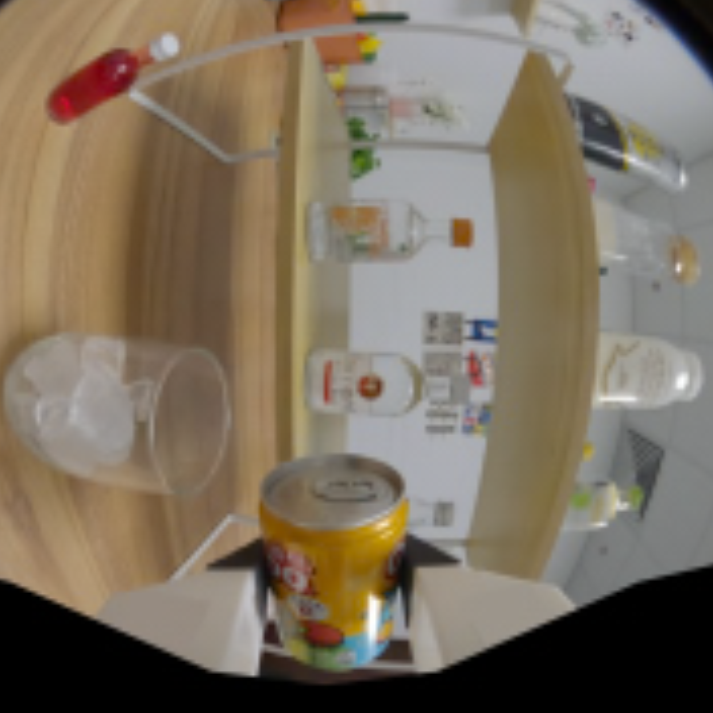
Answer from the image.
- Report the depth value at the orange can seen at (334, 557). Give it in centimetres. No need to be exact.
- Its depth is about 9 centimetres.
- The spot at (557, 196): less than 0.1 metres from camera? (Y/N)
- N
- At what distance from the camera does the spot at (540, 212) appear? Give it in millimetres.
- Estimated at 216 millimetres.
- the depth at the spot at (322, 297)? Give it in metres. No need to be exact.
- It's roughly 0.24 metres from the lens.
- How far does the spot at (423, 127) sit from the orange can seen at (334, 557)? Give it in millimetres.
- Around 1836 millimetres.
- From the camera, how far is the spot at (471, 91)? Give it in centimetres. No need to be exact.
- Its depth is about 107 centimetres.
